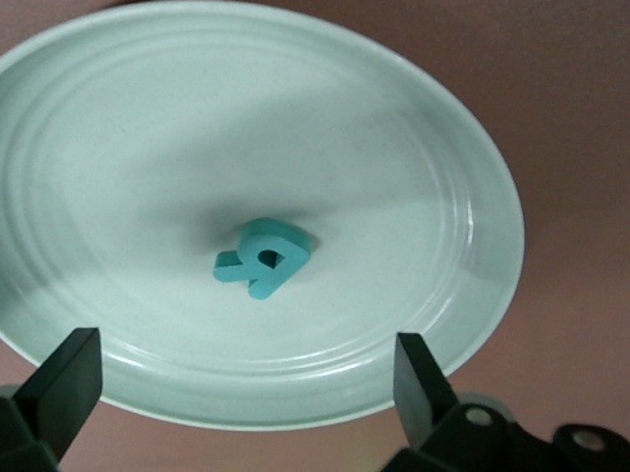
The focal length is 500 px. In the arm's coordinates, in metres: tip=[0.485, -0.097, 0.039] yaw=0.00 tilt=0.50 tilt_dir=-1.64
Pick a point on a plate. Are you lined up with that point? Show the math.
Plate: at (106, 160)
Where the gripper would land: (256, 281)
Error right in the picture ≈ -0.051 m
Error up in the picture ≈ 0.051 m
Picture right, in the arm's axes = (cos(yaw), sin(yaw)) = (cos(0.00), sin(0.00)) = (1.000, 0.000)
Picture up, in the arm's axes = (-sin(yaw), cos(yaw)) = (0.000, 1.000)
Move = error right · picture right + error up · picture up = -0.051 · (1.000, 0.000) + 0.051 · (0.000, 1.000) = (-0.051, 0.051) m
New position = tip + move = (0.485, -0.097) + (-0.051, 0.051) = (0.434, -0.046) m
Distance to move = √((-0.051)² + 0.051²) = 0.072 m
Lined up (within 0.02 m)? 0.072 ≥ 0.02, so no
